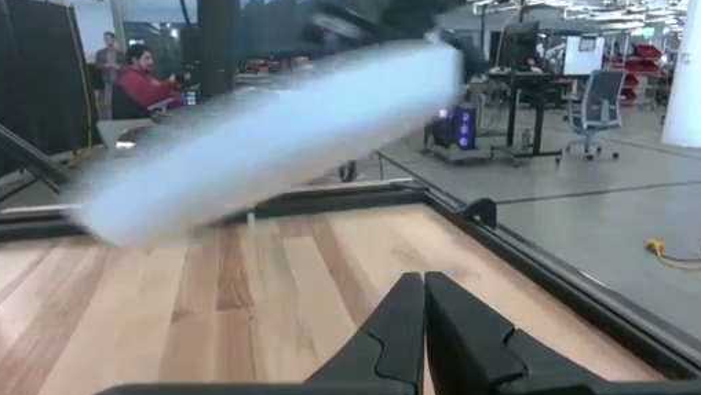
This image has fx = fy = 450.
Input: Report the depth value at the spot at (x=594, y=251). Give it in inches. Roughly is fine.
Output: 103 inches
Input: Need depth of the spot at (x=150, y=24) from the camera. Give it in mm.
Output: 4457 millimetres
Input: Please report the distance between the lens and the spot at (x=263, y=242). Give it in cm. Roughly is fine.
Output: 65 centimetres
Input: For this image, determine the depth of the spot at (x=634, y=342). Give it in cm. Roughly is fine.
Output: 38 centimetres
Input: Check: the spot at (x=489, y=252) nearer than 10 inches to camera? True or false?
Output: False
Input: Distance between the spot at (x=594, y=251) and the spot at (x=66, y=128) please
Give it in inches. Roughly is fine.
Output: 169 inches
